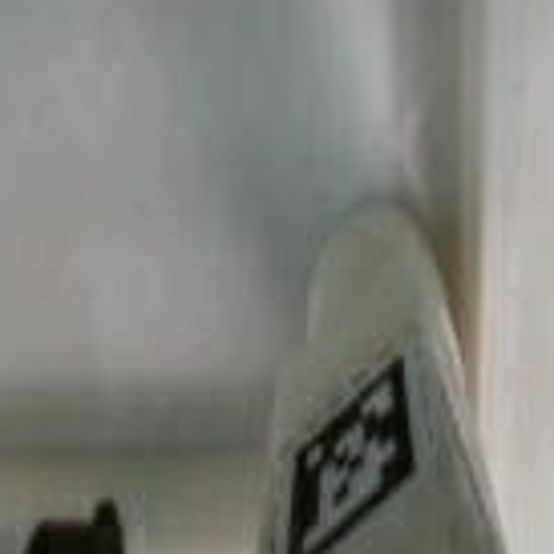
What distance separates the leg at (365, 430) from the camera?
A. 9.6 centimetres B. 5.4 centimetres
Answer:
A
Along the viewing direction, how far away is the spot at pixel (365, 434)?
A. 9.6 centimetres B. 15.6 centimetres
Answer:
A
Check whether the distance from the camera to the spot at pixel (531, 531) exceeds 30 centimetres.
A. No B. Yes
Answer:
A
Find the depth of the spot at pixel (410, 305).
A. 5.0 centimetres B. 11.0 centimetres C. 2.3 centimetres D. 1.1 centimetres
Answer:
B
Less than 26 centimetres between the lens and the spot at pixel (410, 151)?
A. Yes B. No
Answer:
A
